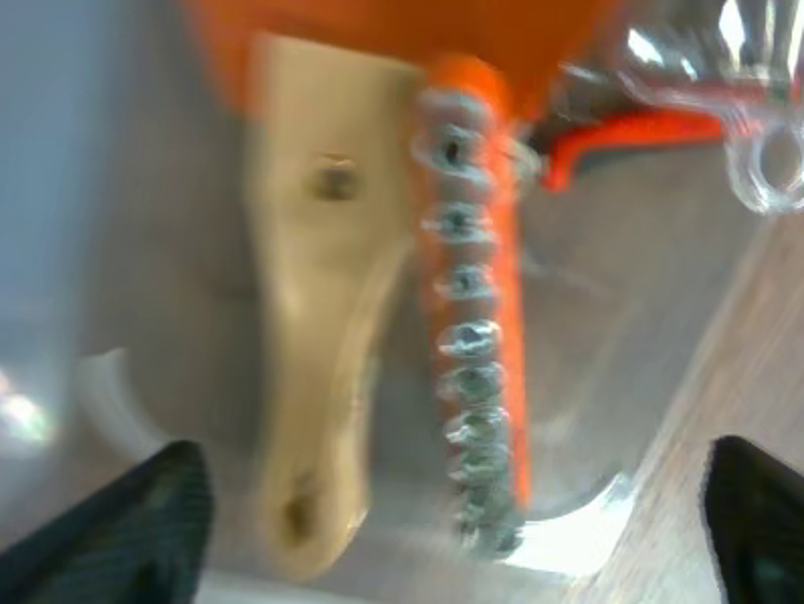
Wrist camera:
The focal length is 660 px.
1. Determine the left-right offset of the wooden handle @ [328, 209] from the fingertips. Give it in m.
left 0.027 m
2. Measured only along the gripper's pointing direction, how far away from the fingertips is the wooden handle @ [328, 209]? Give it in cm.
roughly 5.3 cm
